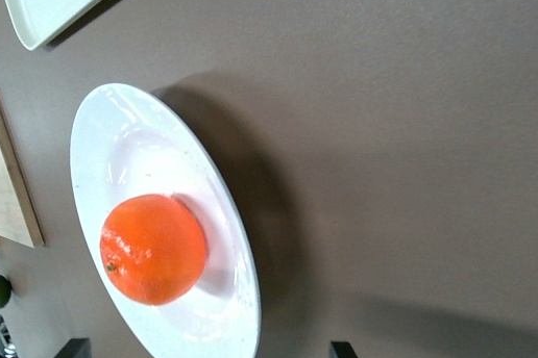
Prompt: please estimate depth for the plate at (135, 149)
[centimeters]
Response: 29.5 cm from the camera.

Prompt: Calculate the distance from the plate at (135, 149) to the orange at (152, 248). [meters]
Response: 0.084 m

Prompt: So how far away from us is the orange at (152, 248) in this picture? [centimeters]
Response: Its depth is about 25.1 cm.

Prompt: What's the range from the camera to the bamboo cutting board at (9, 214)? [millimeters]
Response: Looks like 654 mm.

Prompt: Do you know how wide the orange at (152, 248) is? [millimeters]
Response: The orange at (152, 248): about 67 mm.

